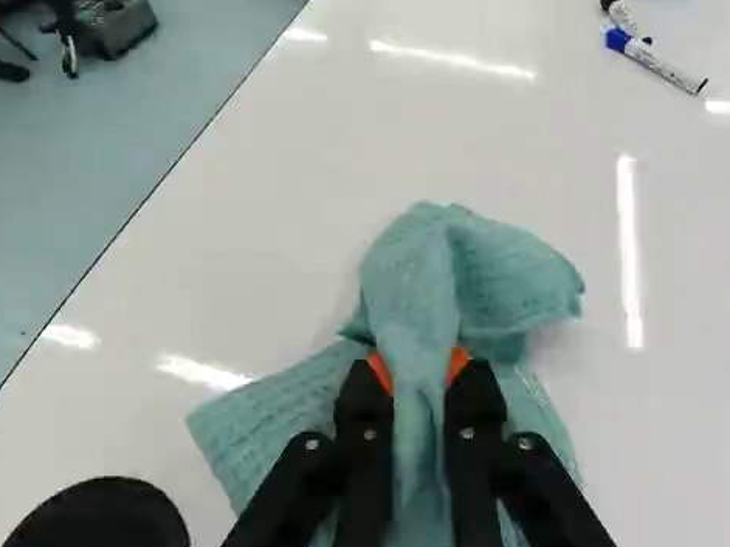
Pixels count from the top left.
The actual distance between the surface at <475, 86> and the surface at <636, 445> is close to 33.1 cm.
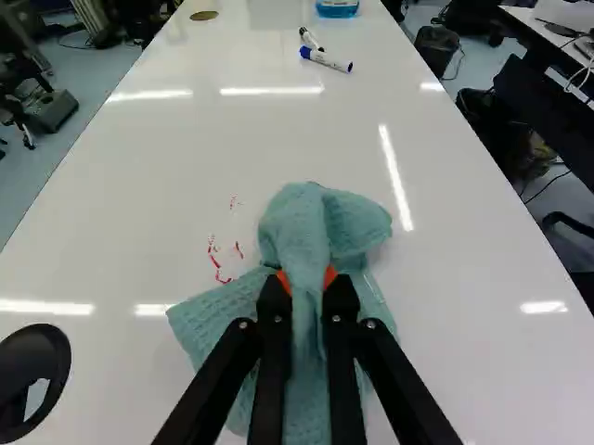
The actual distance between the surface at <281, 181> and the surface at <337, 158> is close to 8.3 cm.
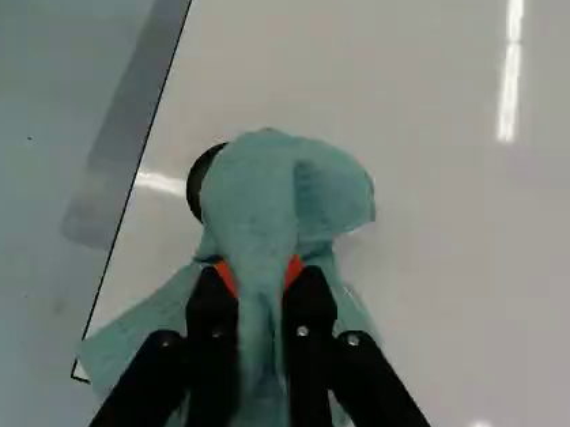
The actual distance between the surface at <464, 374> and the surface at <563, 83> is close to 28.9 cm.
